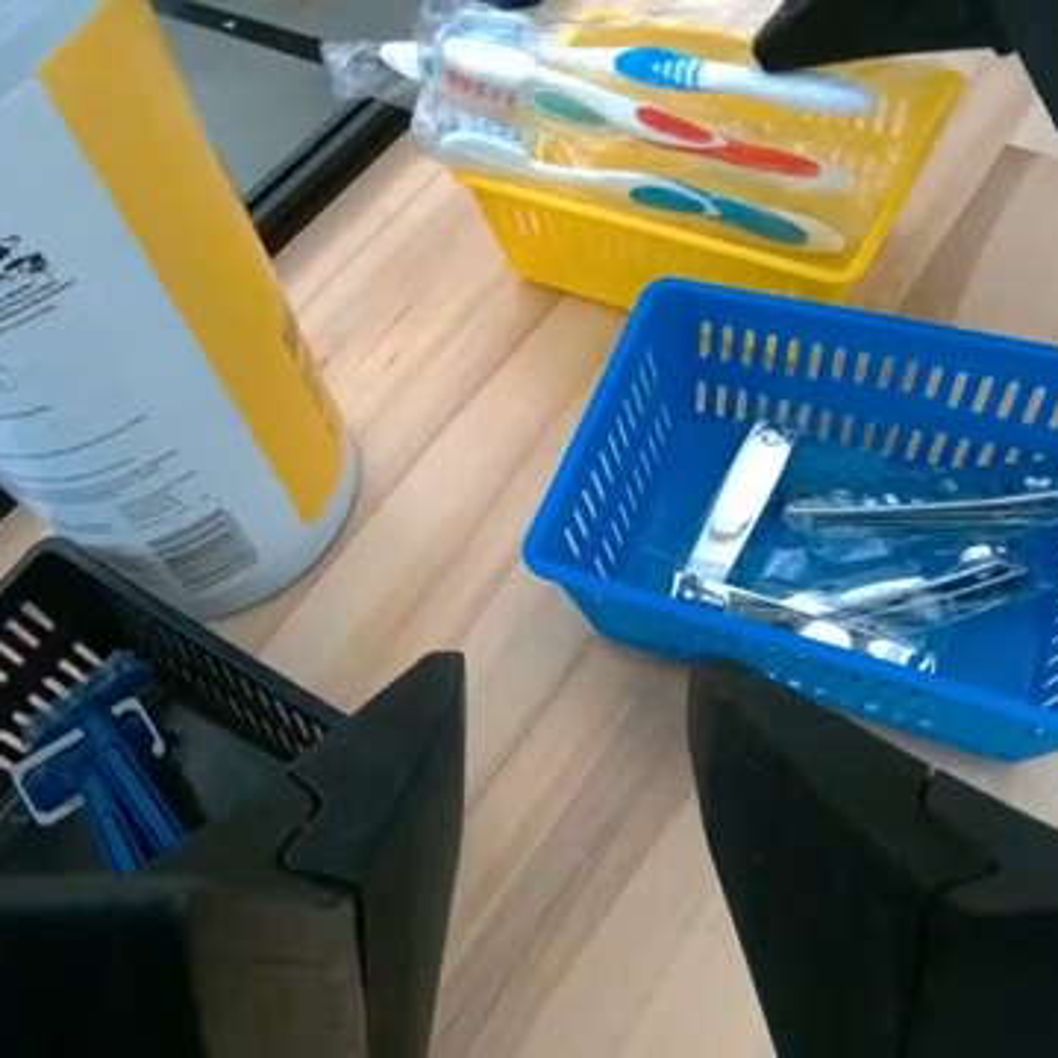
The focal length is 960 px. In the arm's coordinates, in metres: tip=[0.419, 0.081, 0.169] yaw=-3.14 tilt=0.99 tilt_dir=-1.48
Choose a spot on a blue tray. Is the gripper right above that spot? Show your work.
Blue tray: at (930, 395)
Going straight down, the gripper lands at: (623, 1001)
Offset right in the picture ≈ 0.105 m
Offset up in the picture ≈ 0.158 m
Picture right, in the arm's axes = (cos(yaw), sin(yaw)) = (cos(-3.14), sin(-3.14)) = (-1.000, -0.002)
Picture up, in the arm's axes = (-sin(yaw), cos(yaw)) = (0.002, -1.000)
Move = offset right × picture right + offset up × picture up = 0.105 × (-1.000, -0.002) + 0.158 × (0.002, -1.000) = (-0.105, -0.158) m
New position = tip + move = (0.419, 0.081) + (-0.105, -0.158) = (0.314, -0.077) m
Distance to move = √((-0.105)² + (-0.158)²) = 0.190 m
Lined up (within 0.02 m)? 0.190 ≥ 0.02, so no
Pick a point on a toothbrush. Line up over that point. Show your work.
Toothbrush: at (659, 69)
Going straight down, the gripper lands at: (623, 1001)
Offset right in the picture ≈ 0.037 m
Offset up in the picture ≈ 0.299 m
Picture right, in the arm's axes = (cos(yaw), sin(yaw)) = (cos(-3.14), sin(-3.14)) = (-1.000, -0.002)
Picture up, in the arm's axes = (-sin(yaw), cos(yaw)) = (0.002, -1.000)
Move = offset right × picture right + offset up × picture up = 0.037 × (-1.000, -0.002) + 0.299 × (0.002, -1.000) = (-0.036, -0.299) m
New position = tip + move = (0.419, 0.081) + (-0.036, -0.299) = (0.383, -0.218) m
Distance to move = √((-0.036)² + (-0.299)²) = 0.301 m
Lined up before the move (within 0.02 m)? 0.301 ≥ 0.02, so no
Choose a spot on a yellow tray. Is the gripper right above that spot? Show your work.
Yellow tray: at (583, 245)
Going straight down, the gripper lands at: (623, 1001)
Offset right in the picture ≈ 0.004 m
Offset up in the picture ≈ 0.243 m
Picture right, in the arm's axes = (cos(yaw), sin(yaw)) = (cos(-3.14), sin(-3.14)) = (-1.000, -0.002)
Picture up, in the arm's axes = (-sin(yaw), cos(yaw)) = (0.002, -1.000)
Move = offset right × picture right + offset up × picture up = 0.004 × (-1.000, -0.002) + 0.243 × (0.002, -1.000) = (-0.004, -0.243) m
New position = tip + move = (0.419, 0.081) + (-0.004, -0.243) = (0.415, -0.162) m
Distance to move = √((-0.004)² + (-0.243)²) = 0.243 m
Lined up (within 0.02 m)? 0.243 ≥ 0.02, so no
